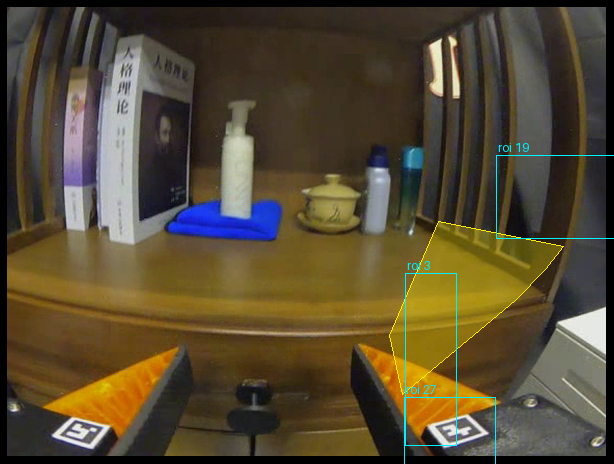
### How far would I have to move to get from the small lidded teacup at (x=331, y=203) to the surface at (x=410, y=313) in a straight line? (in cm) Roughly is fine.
They're about 23 cm apart.

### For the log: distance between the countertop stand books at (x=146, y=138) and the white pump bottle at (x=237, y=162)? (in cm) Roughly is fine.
Around 13 cm.

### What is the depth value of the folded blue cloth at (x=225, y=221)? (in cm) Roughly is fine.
Roughly 41 cm from the viewpoint.

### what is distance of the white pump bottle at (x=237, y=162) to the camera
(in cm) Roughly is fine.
Its depth is about 43 cm.

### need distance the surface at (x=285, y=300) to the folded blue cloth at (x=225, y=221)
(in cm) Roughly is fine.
Somewhere around 19 cm.

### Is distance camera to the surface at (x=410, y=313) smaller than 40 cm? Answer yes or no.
Yes.

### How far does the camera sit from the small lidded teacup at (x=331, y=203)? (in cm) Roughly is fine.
About 45 cm.

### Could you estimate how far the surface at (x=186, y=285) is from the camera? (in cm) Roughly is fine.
About 27 cm from the camera.

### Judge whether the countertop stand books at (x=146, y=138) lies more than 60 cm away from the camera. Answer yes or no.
No.

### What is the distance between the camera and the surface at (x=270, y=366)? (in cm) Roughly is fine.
Roughly 23 cm from the viewpoint.

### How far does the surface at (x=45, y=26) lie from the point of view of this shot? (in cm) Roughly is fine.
The surface at (x=45, y=26) sits about 22 cm away.

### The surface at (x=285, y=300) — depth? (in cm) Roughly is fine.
Its depth is about 26 cm.

